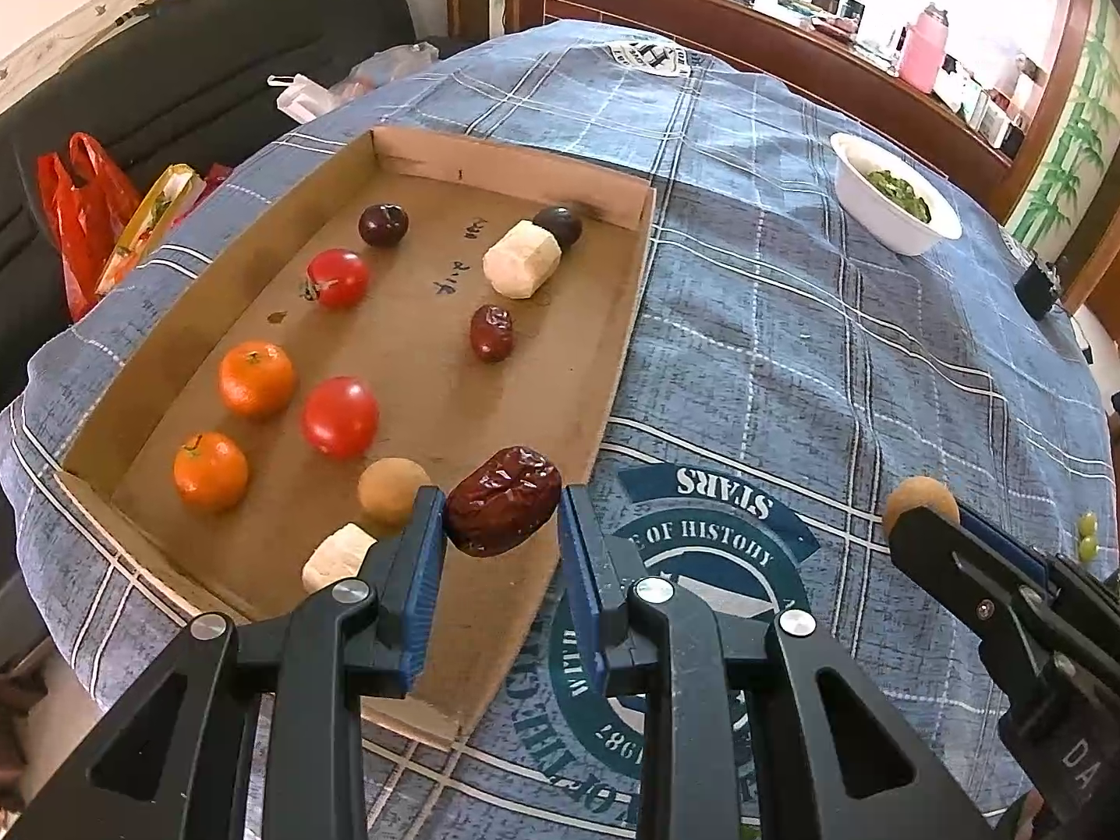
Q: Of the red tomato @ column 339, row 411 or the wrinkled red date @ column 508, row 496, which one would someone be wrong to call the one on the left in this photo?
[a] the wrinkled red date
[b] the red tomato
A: a
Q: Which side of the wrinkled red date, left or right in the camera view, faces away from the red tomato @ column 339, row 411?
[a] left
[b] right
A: b
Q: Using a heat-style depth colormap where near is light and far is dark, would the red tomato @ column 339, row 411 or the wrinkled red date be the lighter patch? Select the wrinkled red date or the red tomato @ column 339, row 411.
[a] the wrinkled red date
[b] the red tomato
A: a
